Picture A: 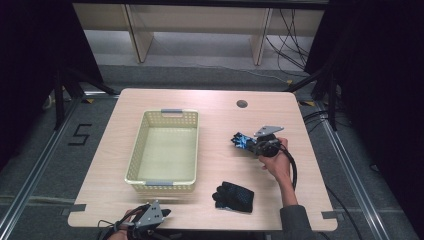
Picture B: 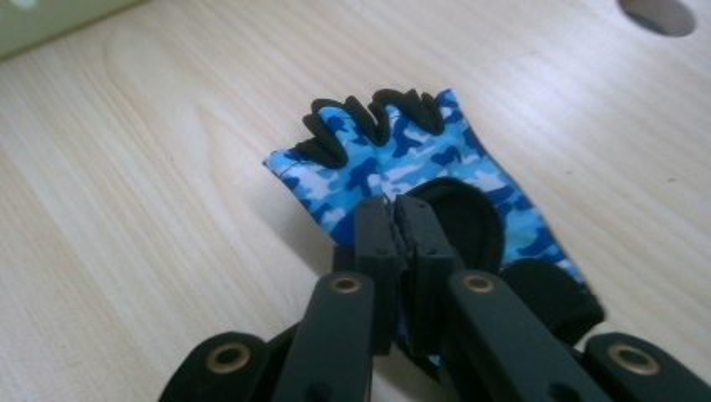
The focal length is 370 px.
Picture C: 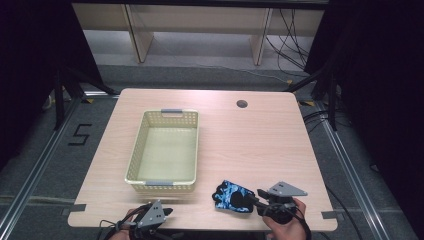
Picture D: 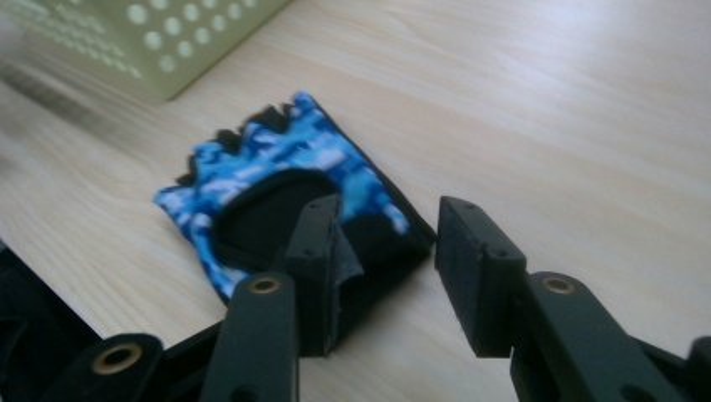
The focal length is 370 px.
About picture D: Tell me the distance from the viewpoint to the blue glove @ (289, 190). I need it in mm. Roughly 152 mm.
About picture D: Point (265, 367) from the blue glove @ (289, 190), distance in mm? Roughly 106 mm.
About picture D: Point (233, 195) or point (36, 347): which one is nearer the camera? Point (233, 195).
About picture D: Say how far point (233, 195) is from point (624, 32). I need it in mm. Roughly 252 mm.
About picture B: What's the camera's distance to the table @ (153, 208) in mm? Roughly 140 mm.
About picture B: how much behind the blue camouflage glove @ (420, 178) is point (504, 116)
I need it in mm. Roughly 44 mm.
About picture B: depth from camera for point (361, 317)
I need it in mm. Roughly 61 mm.
